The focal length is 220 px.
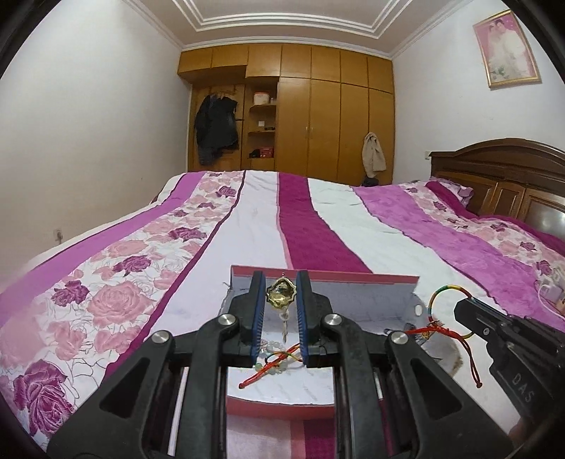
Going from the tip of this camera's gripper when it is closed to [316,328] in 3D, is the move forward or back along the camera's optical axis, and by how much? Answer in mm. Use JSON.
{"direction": "back", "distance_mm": 57}

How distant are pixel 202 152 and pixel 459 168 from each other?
315.5cm

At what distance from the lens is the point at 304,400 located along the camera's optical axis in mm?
162

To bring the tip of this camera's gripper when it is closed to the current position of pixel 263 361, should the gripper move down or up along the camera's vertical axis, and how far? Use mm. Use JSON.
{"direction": "down", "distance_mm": 121}

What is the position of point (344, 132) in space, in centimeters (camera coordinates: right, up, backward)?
(81.3, 115.4, -244.1)

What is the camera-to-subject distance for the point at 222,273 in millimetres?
401

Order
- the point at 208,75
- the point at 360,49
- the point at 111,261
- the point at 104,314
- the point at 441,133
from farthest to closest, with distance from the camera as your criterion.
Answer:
the point at 208,75 > the point at 360,49 > the point at 441,133 > the point at 111,261 > the point at 104,314

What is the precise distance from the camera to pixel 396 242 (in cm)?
61.4

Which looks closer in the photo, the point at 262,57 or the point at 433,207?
the point at 433,207

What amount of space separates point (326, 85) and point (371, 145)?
959 millimetres

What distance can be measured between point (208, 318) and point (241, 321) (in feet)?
0.78

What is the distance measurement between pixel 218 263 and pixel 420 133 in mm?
2480

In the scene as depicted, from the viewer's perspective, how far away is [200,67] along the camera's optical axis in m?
2.21

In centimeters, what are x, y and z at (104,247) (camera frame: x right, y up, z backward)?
(-45.7, -6.0, -43.0)

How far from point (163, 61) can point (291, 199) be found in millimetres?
2480

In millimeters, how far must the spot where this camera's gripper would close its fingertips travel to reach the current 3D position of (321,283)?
158

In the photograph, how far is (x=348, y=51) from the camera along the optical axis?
2.12m

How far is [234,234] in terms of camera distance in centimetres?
61.2

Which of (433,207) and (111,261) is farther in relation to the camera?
(433,207)

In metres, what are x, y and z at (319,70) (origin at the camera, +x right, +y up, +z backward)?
(0.519, 1.976, -2.219)

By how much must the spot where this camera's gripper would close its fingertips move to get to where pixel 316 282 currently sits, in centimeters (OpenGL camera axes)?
(4.9, -4.0, -14.1)

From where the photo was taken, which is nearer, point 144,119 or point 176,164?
point 144,119

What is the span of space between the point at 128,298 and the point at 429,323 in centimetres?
45.8

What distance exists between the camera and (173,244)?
0.49 m

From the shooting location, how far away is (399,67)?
2.01 meters

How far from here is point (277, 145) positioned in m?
2.51

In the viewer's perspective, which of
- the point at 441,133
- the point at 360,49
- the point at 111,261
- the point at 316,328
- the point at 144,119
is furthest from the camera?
the point at 360,49
